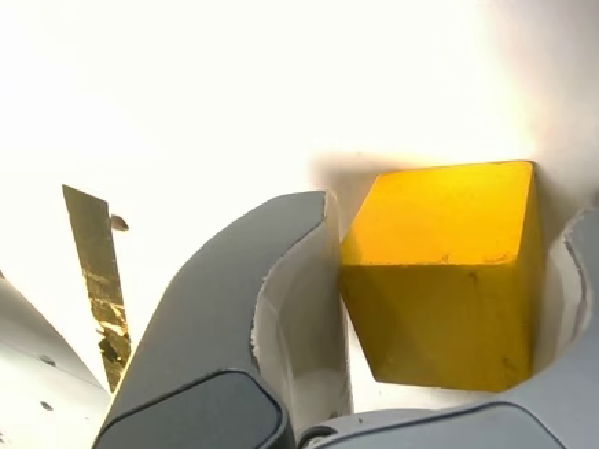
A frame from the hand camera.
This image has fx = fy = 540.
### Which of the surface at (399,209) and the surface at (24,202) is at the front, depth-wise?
surface at (399,209)

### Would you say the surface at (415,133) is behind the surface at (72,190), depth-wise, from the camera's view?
no

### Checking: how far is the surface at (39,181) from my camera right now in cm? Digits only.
21.1

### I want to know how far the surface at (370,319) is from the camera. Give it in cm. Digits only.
11.9

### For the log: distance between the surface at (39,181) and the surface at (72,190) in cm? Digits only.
1.6

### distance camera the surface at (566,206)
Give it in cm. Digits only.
13.0

